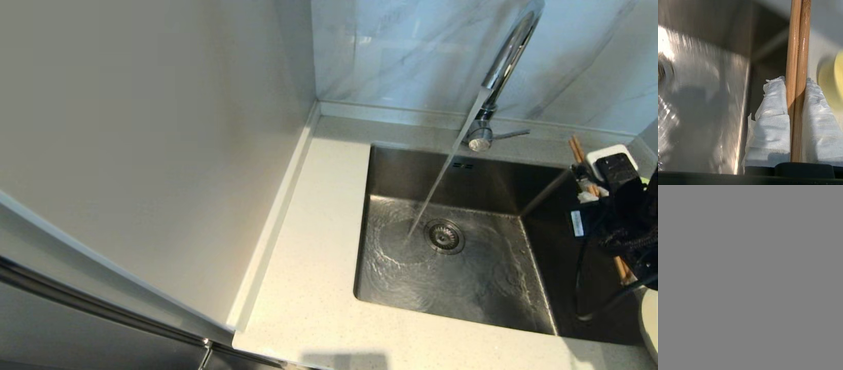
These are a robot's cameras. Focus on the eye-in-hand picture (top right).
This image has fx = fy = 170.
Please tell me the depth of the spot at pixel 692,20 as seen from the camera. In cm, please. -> around 39.3 cm
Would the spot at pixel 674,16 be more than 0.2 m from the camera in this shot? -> yes
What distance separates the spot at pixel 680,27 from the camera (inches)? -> around 16.7 in
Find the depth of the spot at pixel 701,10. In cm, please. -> around 36.4 cm
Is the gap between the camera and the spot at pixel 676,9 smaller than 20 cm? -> no
